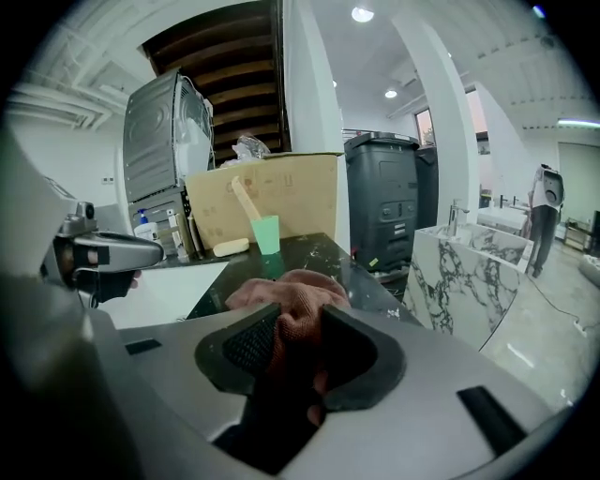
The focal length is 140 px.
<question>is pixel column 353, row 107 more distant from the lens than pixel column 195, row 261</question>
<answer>yes</answer>
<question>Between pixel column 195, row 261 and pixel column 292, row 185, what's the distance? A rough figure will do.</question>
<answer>388 millimetres</answer>
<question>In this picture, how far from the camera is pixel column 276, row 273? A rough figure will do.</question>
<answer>269 millimetres</answer>
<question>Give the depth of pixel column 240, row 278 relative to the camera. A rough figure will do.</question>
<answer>259 millimetres</answer>
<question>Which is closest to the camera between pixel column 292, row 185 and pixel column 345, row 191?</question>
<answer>pixel column 292, row 185</answer>
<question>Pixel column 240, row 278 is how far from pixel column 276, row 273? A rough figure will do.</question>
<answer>72 millimetres</answer>
